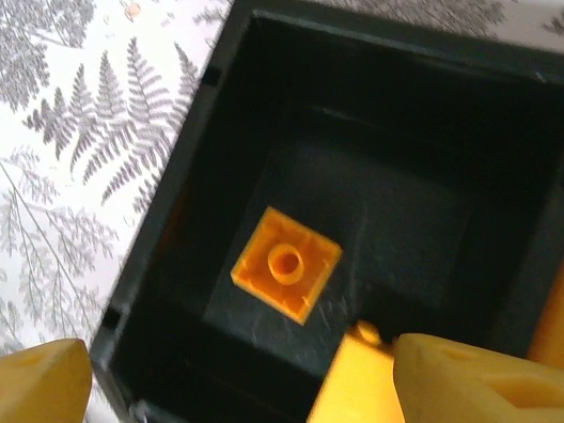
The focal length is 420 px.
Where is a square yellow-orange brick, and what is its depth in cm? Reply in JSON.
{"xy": [285, 264], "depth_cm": 16.3}
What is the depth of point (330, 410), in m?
0.158
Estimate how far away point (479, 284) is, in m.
0.143
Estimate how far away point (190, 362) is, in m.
0.205
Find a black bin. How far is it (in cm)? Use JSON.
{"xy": [213, 155], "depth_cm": 15.4}
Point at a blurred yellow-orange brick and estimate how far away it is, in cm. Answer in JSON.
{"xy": [354, 401], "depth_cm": 15.6}
